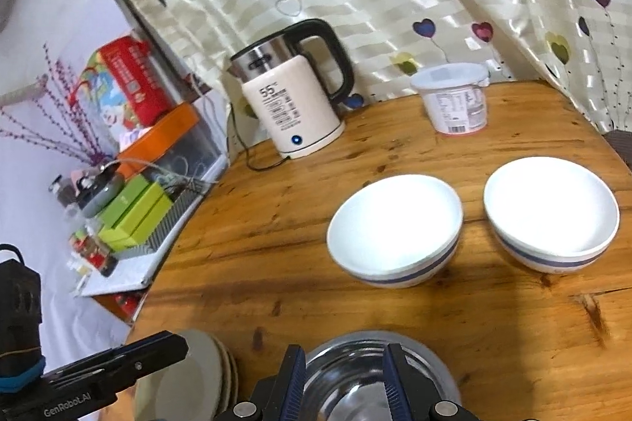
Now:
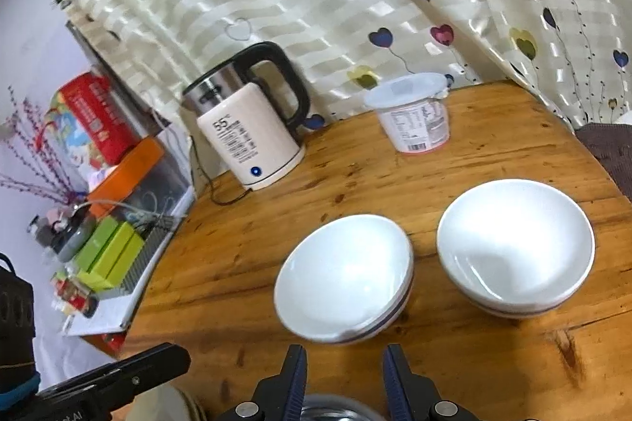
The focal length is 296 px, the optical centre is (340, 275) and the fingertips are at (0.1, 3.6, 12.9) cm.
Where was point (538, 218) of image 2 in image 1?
[571, 192]
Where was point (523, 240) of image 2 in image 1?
[557, 211]
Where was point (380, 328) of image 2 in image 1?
[425, 277]
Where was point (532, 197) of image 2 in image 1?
[566, 173]
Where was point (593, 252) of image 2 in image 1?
[616, 228]
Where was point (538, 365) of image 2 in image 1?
[567, 323]
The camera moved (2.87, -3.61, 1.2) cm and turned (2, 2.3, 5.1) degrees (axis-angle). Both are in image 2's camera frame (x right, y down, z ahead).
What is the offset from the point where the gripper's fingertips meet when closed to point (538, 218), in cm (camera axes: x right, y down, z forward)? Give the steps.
Match in image 1: (571, 192)
Lens distortion: too large to triangulate
Depth by eye ~ 18.4 cm
Right of the camera ~ 14.9 cm
Down from the camera ~ -4.3 cm
Offset = (right, down, depth) - fingertips = (14.9, -4.3, 18.4) - (0.1, 3.6, 12.9) = (14.8, -7.9, 5.5) cm
Between the fingers? no
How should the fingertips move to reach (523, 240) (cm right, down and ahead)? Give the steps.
Match in image 1: (557, 211)
Lens distortion: too large to triangulate
Depth by eye ~ 19.6 cm
Right of the camera ~ 14.1 cm
Down from the camera ~ -2.7 cm
Offset = (right, down, depth) - fingertips = (14.1, -2.7, 19.6) - (0.1, 3.6, 12.9) = (14.0, -6.3, 6.7) cm
Between the fingers? no
